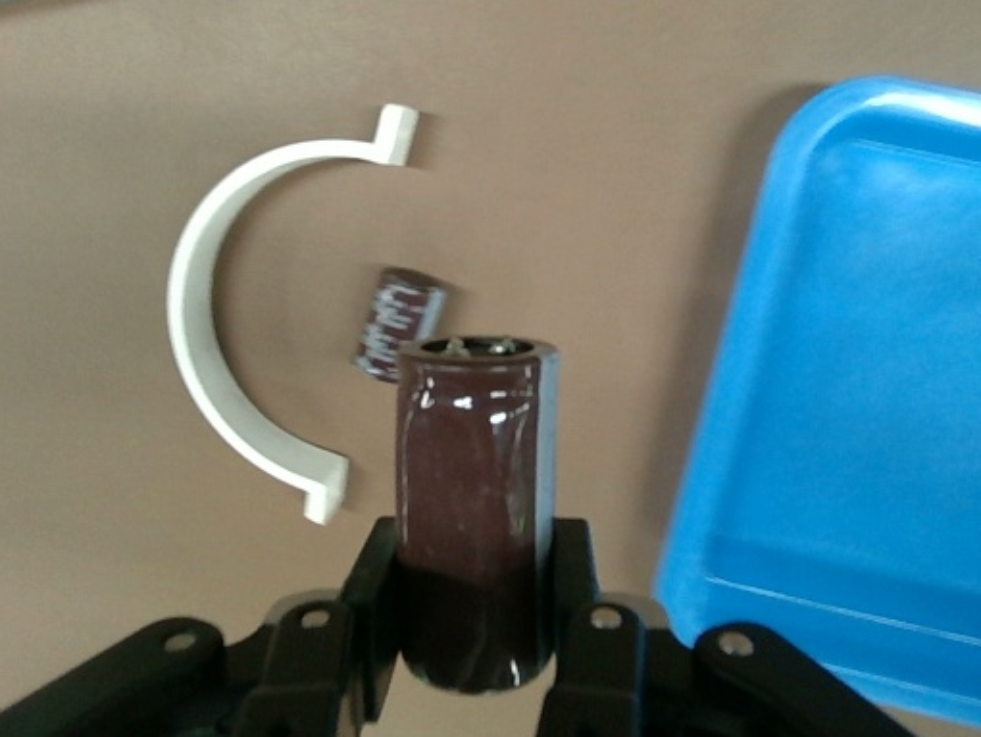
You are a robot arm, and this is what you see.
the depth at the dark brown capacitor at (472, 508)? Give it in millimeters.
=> The dark brown capacitor at (472, 508) sits 132 millimeters from the camera.
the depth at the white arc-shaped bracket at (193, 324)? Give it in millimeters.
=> The white arc-shaped bracket at (193, 324) sits 348 millimeters from the camera.
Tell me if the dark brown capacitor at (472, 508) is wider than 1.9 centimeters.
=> yes
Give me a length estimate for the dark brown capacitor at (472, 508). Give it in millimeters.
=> The longest measurement of the dark brown capacitor at (472, 508) is around 65 millimeters.
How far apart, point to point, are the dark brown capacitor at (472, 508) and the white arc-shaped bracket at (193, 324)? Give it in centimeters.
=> From the dark brown capacitor at (472, 508) to the white arc-shaped bracket at (193, 324) it is 26.2 centimeters.
